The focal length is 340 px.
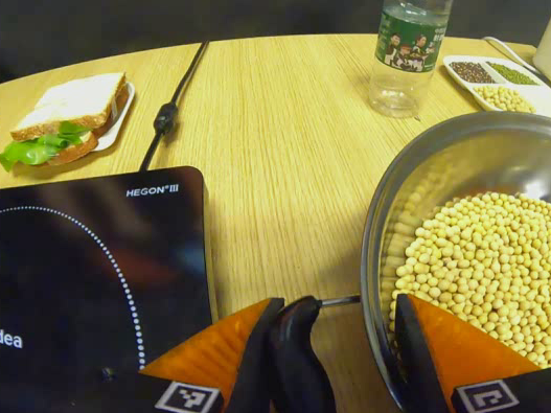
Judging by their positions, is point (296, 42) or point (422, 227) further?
point (296, 42)

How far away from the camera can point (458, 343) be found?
95mm

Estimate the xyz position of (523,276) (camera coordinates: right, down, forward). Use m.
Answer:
(0.155, 0.059, 0.169)

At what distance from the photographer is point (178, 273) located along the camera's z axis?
157 millimetres

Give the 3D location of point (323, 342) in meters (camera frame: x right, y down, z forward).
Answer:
(0.024, 0.091, 0.179)

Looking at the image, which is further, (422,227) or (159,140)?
(159,140)

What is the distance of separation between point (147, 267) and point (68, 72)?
1.500ft

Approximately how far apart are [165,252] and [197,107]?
0.222 meters

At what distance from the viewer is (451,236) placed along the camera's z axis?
0.192 m

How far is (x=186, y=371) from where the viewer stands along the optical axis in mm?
93

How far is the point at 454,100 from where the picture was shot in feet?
1.084

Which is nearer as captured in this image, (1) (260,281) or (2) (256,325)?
(2) (256,325)

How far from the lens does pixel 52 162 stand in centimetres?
25.7

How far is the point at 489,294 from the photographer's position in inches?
6.44

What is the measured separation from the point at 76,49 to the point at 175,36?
7.79 inches

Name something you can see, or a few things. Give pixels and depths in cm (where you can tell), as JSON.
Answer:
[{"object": "black cable", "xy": [168, 109]}, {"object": "steel pot", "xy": [503, 146], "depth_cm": 19.0}, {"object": "water bottle", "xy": [411, 26]}, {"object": "black induction cooktop", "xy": [64, 261], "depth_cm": 15.8}, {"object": "plate", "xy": [114, 130], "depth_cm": 29.7}]

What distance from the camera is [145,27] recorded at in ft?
1.533

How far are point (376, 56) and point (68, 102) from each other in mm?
316
